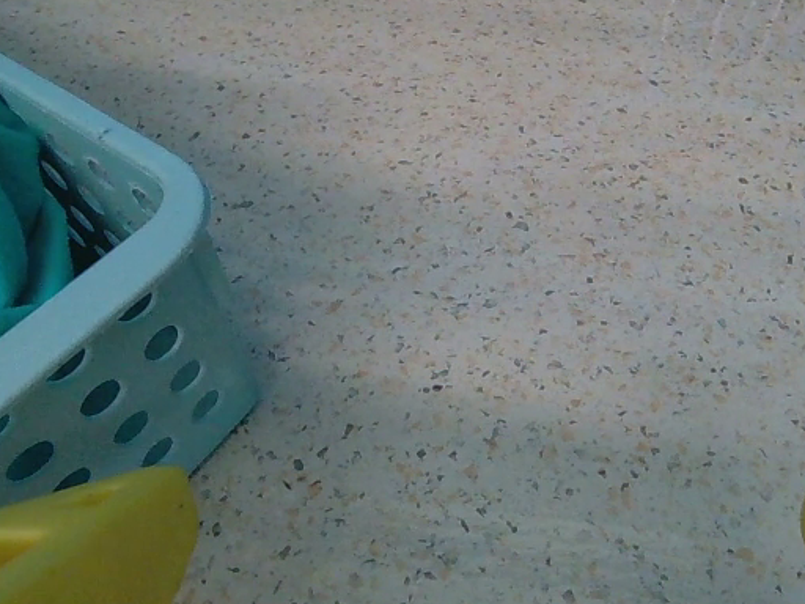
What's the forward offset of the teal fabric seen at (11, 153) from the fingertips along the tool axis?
77 millimetres
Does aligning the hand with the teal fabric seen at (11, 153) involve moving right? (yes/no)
No
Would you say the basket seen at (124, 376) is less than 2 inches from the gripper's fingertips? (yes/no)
No
